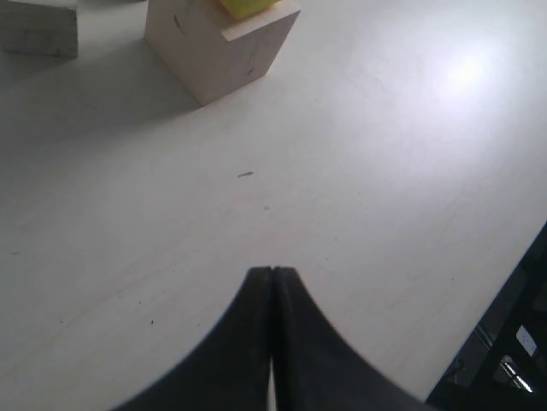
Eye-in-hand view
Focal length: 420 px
- At what distance from the camera does point (x=161, y=151) appear, in centimetres?
= 32.1
- Is point (x=338, y=113) more in the foreground than point (x=522, y=117)? (Y/N)
= Y.
- Tell which is farther away: point (x=526, y=305) or point (x=326, y=178).
= point (x=526, y=305)
- Based on this photo, what's the distance between point (x=526, y=305) and point (x=338, y=113), in centimetres?
= 30.9
